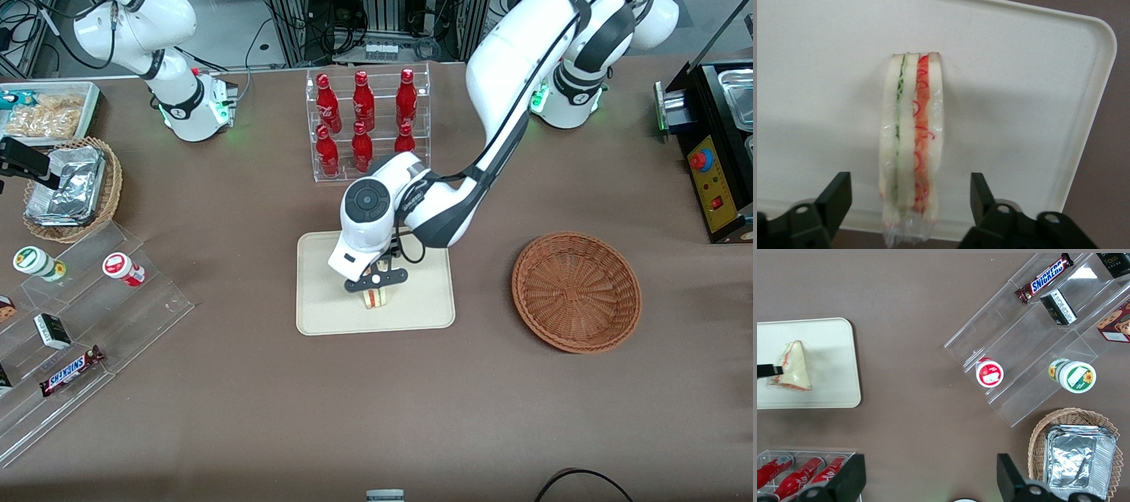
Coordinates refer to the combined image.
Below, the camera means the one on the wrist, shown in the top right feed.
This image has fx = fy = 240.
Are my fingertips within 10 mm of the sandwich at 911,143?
No.
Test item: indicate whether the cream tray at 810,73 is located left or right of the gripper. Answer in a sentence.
In the photo, the cream tray at 810,73 is found to the left of the gripper.
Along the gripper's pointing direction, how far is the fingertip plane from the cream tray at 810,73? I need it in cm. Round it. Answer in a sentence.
To be level with the cream tray at 810,73, the gripper must still advance 9 cm.
